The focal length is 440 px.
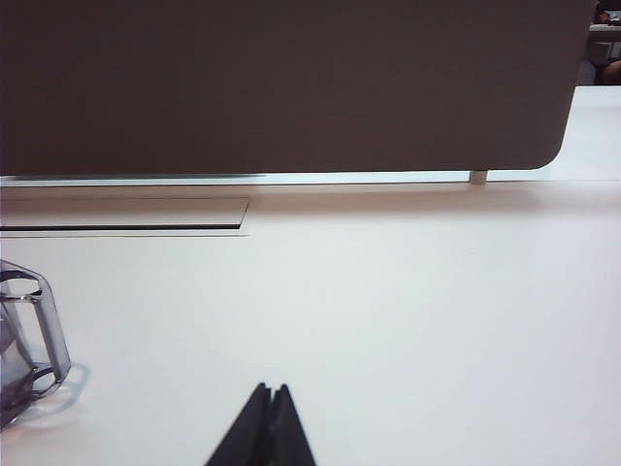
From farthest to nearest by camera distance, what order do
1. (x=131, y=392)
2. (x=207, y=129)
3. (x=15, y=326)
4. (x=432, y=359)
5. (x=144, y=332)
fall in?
(x=207, y=129), (x=144, y=332), (x=432, y=359), (x=131, y=392), (x=15, y=326)

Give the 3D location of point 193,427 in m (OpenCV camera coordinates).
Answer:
(-0.077, 0.123, 0.279)

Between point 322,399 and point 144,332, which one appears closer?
point 322,399

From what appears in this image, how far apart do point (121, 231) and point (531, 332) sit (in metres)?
0.441

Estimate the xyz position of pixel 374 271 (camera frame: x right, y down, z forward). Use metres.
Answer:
(0.058, 0.040, 0.438)

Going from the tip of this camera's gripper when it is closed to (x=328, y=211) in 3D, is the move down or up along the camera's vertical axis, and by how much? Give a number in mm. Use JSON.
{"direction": "up", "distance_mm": 63}

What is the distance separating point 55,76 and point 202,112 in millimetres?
184

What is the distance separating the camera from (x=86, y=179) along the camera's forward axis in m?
0.657

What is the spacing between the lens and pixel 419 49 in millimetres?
536

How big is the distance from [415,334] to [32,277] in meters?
0.271

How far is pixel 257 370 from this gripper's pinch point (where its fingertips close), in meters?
0.236

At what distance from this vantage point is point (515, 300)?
1.293 ft

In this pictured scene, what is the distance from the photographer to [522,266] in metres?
0.444

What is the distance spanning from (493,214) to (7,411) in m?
0.517

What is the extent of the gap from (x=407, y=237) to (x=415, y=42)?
0.236 m

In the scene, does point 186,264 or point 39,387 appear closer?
point 39,387

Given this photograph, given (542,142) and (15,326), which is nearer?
(15,326)

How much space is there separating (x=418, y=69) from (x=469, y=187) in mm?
185

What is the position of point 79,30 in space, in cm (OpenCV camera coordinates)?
(-28.3, -24.0, 52.8)

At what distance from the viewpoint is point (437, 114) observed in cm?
57.8

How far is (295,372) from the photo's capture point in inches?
12.58

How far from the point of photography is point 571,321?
1.203ft

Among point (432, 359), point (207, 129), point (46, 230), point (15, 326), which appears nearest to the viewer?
point (15, 326)

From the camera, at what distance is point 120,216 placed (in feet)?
1.823

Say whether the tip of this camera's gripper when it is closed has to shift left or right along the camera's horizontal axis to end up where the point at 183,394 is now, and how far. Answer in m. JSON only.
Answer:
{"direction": "left", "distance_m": 0.081}

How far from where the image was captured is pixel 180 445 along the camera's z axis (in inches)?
10.55

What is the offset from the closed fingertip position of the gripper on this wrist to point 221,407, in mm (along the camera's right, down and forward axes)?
(-53, 79, 197)
